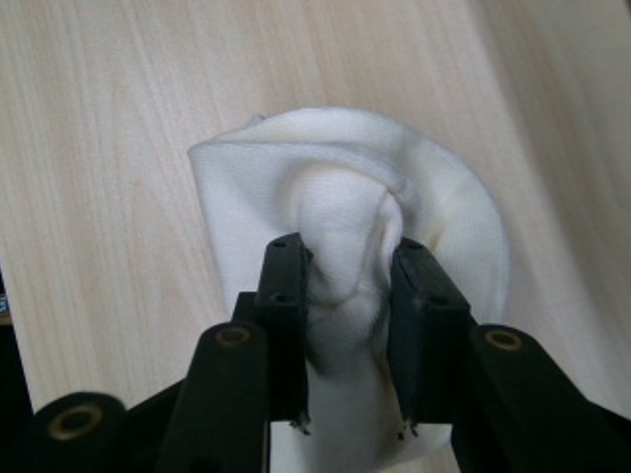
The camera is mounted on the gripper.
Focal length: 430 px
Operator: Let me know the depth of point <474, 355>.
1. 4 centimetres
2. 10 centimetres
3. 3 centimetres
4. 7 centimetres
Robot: 4.
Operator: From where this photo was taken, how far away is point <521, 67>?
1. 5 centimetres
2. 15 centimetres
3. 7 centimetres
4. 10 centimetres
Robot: 2.
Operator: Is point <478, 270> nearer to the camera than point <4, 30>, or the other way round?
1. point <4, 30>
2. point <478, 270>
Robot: 2.
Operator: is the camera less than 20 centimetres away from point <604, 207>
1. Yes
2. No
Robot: 1.
